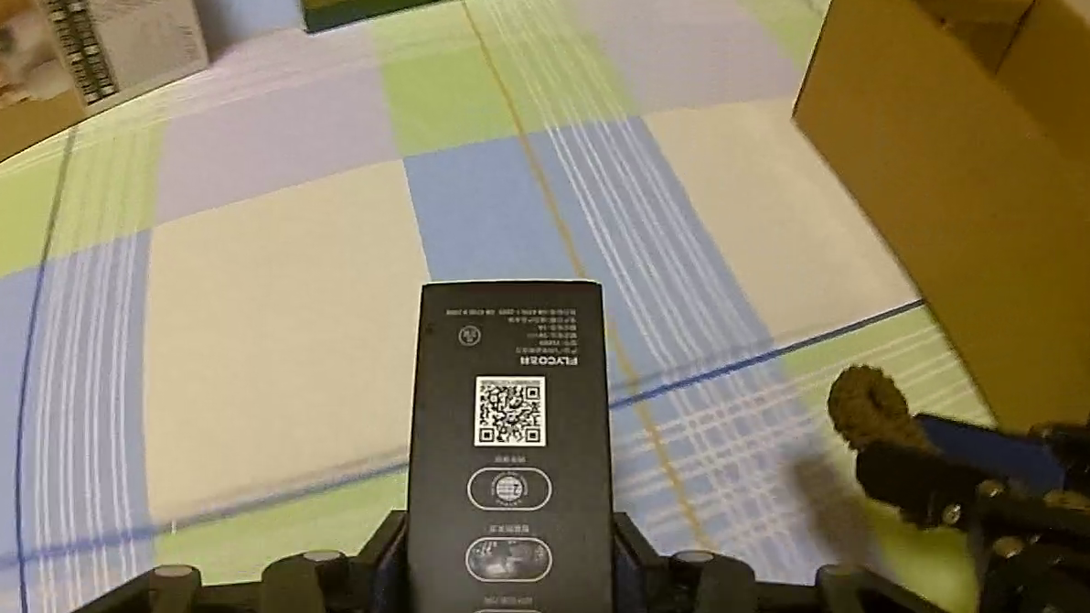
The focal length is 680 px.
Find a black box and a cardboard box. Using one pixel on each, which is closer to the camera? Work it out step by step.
Black box: at (510, 550), depth ≈ 13.2 cm
Cardboard box: at (1084, 252), depth ≈ 21.2 cm
Depths: 13.2 < 21.2
Closer: black box
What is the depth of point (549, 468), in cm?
13.9
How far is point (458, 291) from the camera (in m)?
0.16
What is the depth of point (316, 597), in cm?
8.8
